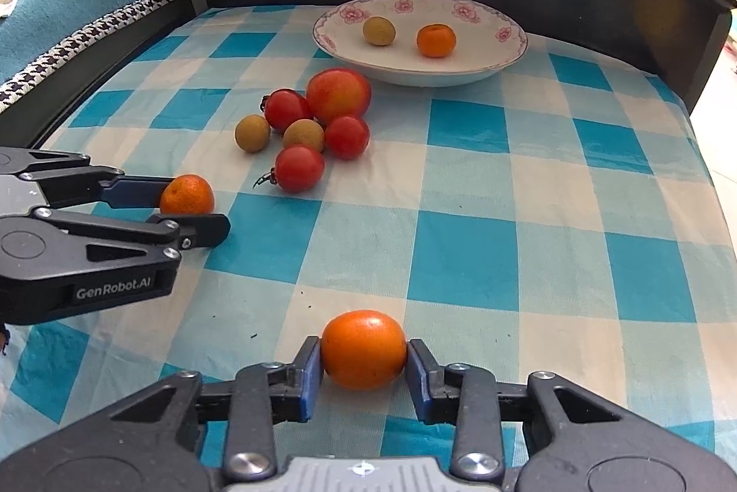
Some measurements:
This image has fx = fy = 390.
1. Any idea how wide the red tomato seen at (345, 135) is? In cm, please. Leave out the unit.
2.9
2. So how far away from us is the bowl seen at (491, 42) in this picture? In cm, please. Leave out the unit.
31.0
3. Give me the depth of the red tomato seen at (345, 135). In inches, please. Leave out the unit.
9.2
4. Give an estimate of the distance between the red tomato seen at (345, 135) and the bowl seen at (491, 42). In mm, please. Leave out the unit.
193
